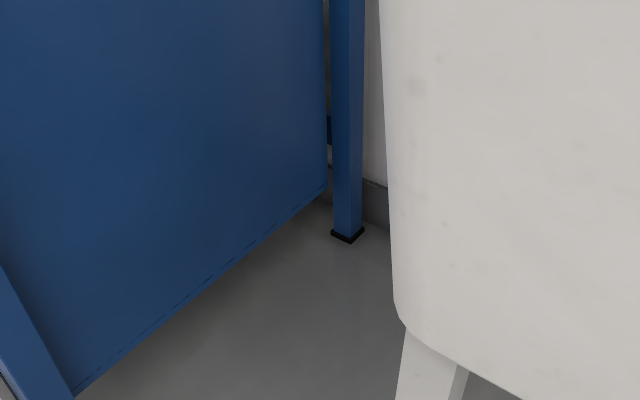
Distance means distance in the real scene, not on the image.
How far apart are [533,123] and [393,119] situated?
0.176 ft

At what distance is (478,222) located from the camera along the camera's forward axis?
0.20 meters

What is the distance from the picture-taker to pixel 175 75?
25.26 inches

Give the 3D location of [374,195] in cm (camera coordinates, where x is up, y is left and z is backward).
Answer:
(0.9, -10.5, -107.5)

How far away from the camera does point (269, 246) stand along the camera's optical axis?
1.09 m

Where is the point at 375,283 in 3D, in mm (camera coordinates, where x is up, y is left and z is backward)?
(-149, -99, -1001)

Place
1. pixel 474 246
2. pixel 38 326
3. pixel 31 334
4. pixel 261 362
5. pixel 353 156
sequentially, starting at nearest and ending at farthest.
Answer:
pixel 474 246 < pixel 31 334 < pixel 38 326 < pixel 261 362 < pixel 353 156

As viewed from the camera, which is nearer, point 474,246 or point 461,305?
point 474,246

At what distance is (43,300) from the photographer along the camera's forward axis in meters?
0.61

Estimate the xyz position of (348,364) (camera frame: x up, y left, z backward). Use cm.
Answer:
(-25.6, -4.4, -87.1)

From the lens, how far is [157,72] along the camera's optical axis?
62.0 cm

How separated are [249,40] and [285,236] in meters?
0.48

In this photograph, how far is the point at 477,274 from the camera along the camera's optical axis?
8.35 inches

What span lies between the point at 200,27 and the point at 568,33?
0.56m

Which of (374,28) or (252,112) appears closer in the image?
(252,112)

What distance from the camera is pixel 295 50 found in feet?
2.63

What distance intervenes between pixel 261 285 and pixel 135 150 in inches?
17.31

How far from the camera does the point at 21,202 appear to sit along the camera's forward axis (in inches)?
21.46

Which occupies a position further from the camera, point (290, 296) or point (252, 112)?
point (290, 296)

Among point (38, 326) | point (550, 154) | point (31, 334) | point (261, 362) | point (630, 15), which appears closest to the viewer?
point (630, 15)

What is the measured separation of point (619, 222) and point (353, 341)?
2.543 feet

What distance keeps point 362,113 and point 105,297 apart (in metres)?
0.50

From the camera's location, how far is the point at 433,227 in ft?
0.70
